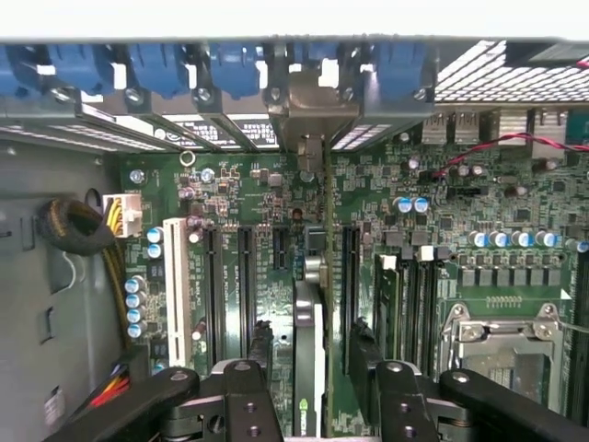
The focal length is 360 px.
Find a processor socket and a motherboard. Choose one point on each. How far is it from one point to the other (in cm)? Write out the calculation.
Processor socket: pixel (516, 352), depth: about 22.0 cm
Motherboard: pixel (455, 261), depth: about 21.8 cm
Gap in the image plane: about 6.8 cm
Depth gap = 22.0 - 21.8 = 0.2 cm
Straight-line distance = sqrt(gap in the image plane^2 + depth gap^2) = sqrt(6.8^2 + 0.2^2) = 6.8 cm
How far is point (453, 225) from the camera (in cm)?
21.5
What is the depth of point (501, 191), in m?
0.214
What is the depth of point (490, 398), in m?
0.090
